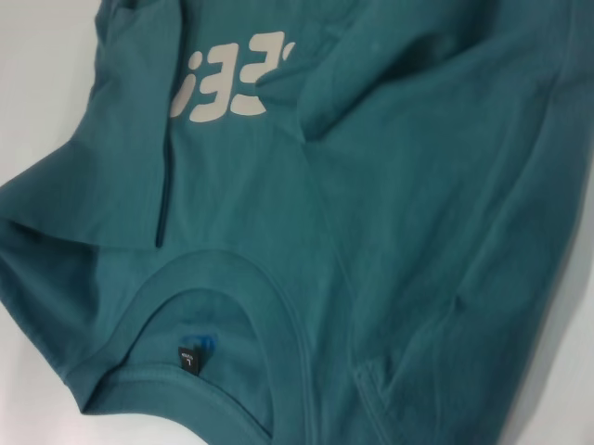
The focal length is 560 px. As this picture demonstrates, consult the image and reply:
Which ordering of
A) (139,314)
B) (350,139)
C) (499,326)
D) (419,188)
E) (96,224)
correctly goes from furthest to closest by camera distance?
(96,224) → (139,314) → (350,139) → (419,188) → (499,326)

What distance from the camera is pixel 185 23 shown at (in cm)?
42.3

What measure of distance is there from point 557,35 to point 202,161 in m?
0.222

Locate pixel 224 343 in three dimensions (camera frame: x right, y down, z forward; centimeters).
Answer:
(-4.4, 6.6, 31.3)

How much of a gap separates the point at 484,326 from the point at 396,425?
5.3cm

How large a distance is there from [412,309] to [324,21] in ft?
0.581

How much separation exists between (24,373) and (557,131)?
436mm

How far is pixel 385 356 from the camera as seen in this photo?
0.239 metres

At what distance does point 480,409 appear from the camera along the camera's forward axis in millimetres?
214

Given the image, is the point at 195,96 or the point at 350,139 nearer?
the point at 350,139

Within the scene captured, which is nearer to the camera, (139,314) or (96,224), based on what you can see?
(139,314)

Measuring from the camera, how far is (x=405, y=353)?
0.234m

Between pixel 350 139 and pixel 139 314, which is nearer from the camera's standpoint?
pixel 350 139

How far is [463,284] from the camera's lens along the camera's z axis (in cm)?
22.9

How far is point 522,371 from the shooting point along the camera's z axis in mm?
211

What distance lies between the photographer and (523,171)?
22.4cm

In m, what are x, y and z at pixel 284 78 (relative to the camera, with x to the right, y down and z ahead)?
(-0.010, -0.083, 0.318)

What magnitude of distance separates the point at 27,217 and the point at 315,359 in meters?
0.286

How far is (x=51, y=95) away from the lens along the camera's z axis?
56.0 cm

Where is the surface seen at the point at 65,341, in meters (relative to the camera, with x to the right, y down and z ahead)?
(-0.173, 0.085, 0.414)

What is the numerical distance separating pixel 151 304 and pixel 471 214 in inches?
8.67

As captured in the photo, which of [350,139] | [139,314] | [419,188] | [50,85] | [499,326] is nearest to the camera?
[499,326]

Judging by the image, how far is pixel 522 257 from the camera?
8.59 inches
